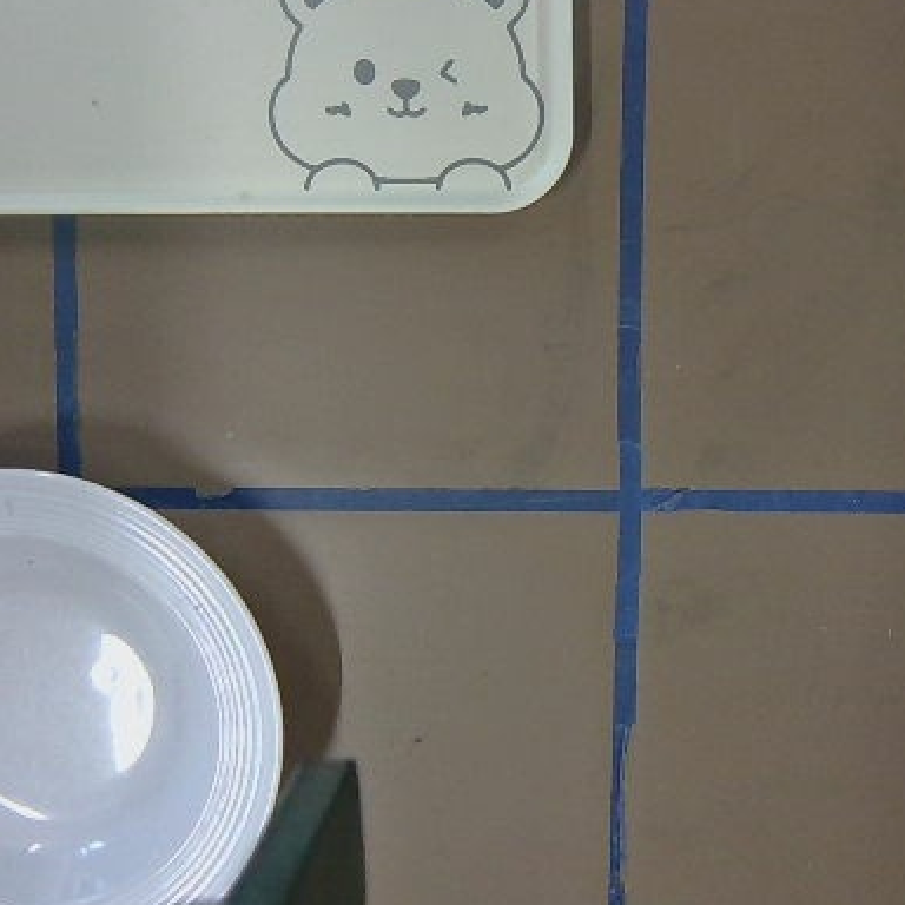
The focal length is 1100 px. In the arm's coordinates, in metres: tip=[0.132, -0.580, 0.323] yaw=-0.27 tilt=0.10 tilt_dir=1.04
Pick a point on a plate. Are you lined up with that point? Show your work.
Plate: at (64, 708)
Where the gripper would land: (618, 501)
Offset right in the image ≈ -0.245 m
Offset up in the image ≈ -0.085 m
Image right, in the arm's axes = (cos(yaw), sin(yaw)) = (cos(-0.27), sin(-0.27)) = (0.964, -0.267)
Image up, in the arm's axes = (-sin(yaw), cos(yaw)) = (0.267, 0.964)
Move = offset right × image right + offset up × image up = -0.245 × (0.964, -0.267) + (-0.085) × (0.267, 0.964) = (-0.259, -0.017) m
Target = tip + move = (0.132, -0.580) + (-0.259, -0.017) = (-0.127, -0.597) m
Distance to move = √((-0.259)² + (-0.017)²) = 0.260 m
Lined up (within 0.02 m)? 0.260 ≥ 0.02, so no
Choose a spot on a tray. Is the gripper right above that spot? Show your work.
Tray: at (121, 12)
Where the gripper would land: (618, 501)
Offset right in the image ≈ -0.205 m
Offset up in the image ≈ 0.214 m
Image right, in the arm's axes = (cos(yaw), sin(yaw)) = (cos(-0.27), sin(-0.27)) = (0.964, -0.267)
Image up, in the arm's axes = (-sin(yaw), cos(yaw)) = (0.267, 0.964)
Move = offset right × image right + offset up × image up = -0.205 × (0.964, -0.267) + 0.214 × (0.267, 0.964) = (-0.140, 0.261) m
Target = tip + move = (0.132, -0.580) + (-0.140, 0.261) = (-0.008, -0.319) m
Distance to move = √((-0.140)² + 0.261²) = 0.296 m
Lined up (within 0.02 m)? 0.296 ≥ 0.02, so no
